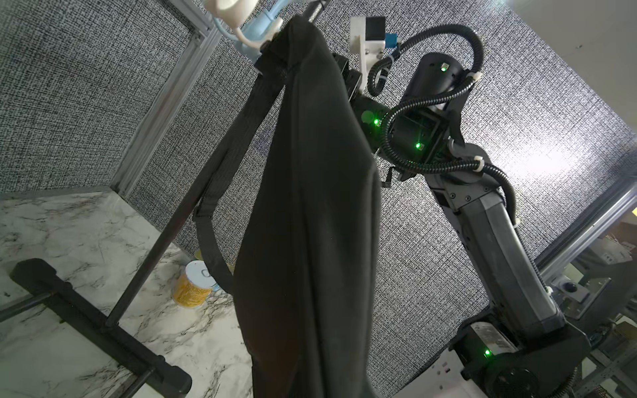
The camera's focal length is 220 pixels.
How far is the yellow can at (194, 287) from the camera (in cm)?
44.6
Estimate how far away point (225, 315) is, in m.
0.52
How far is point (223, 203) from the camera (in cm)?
61.8
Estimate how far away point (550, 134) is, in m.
0.53
